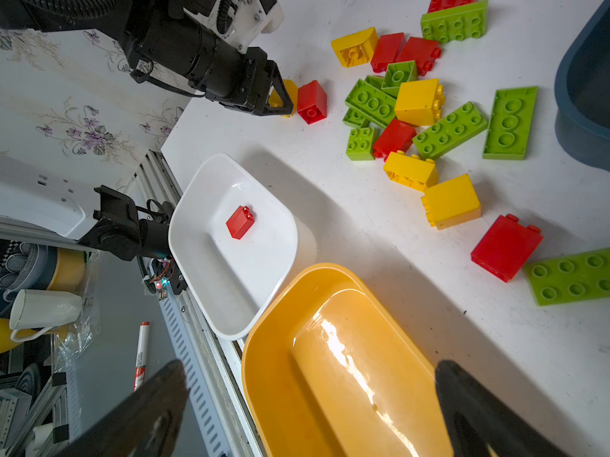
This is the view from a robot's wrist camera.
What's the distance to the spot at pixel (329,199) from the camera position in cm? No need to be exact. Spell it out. thirty-four centimetres
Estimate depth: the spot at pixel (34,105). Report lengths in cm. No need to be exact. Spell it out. fifty-three centimetres
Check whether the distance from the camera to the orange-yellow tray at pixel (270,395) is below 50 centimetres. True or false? true
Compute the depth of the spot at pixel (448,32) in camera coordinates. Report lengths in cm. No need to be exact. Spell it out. twenty-nine centimetres
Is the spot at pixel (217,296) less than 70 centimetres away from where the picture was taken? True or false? true
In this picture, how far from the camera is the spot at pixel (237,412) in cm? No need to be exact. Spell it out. thirty-four centimetres
